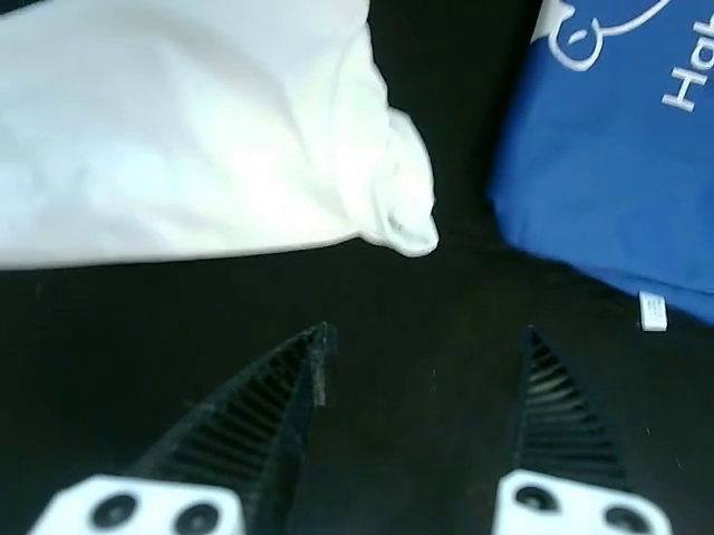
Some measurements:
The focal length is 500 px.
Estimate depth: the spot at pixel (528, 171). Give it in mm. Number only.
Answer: 250
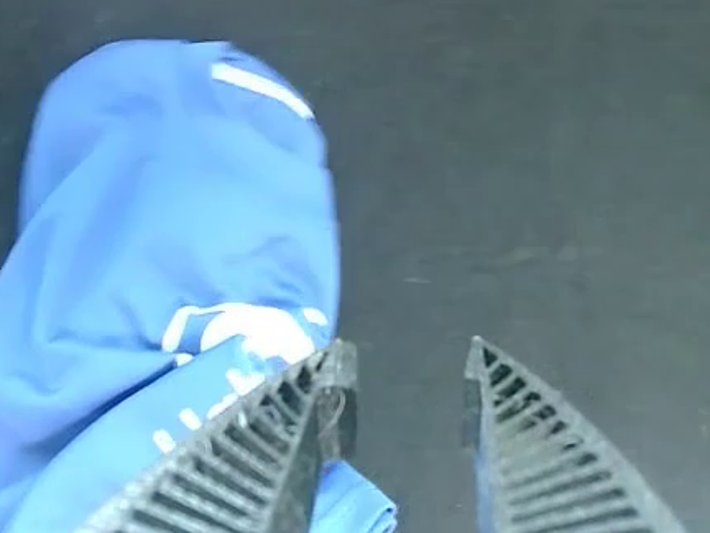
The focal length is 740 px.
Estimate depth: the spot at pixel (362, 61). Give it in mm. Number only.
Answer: 331
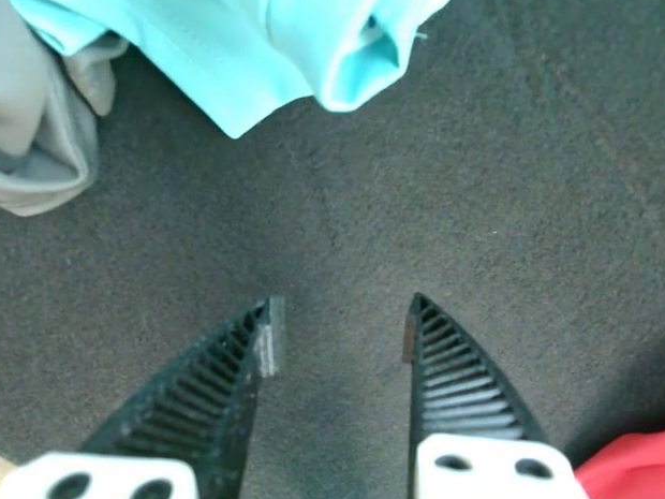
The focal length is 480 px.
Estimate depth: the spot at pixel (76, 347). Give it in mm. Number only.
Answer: 223
